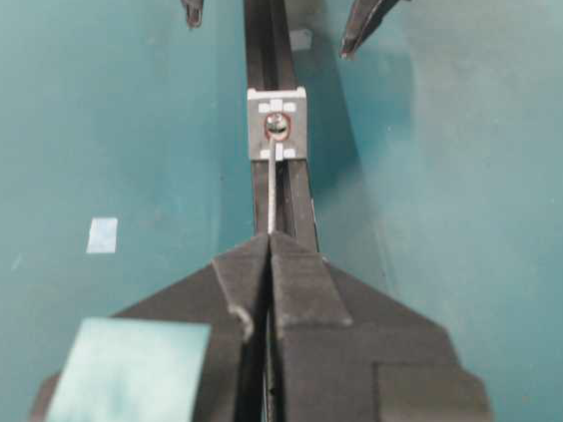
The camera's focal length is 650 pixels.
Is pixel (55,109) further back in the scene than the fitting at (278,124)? Yes.
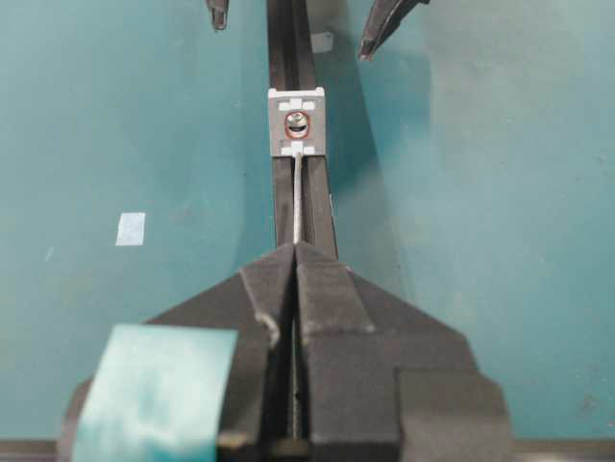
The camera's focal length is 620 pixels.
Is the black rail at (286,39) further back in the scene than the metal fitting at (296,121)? Yes.
